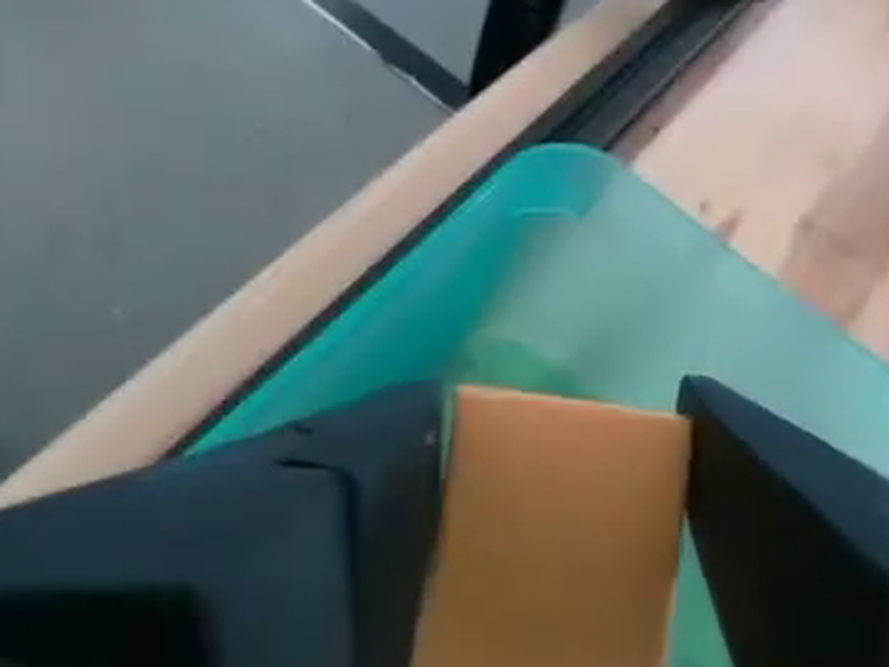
Tell me how far the end effector's fingertips are from the open teal bin at (776, 361).
Options: 0.044 m | 0.150 m | 0.081 m
Answer: 0.081 m
How far do the fingertips need to slide left or right to match up with the orange block at (542, 532), in m?
Answer: Left: 0.004 m
Up or down from the gripper's aim in the wrist cam: how far to the orange block at (542, 532), in m?
Answer: Down: 0.005 m
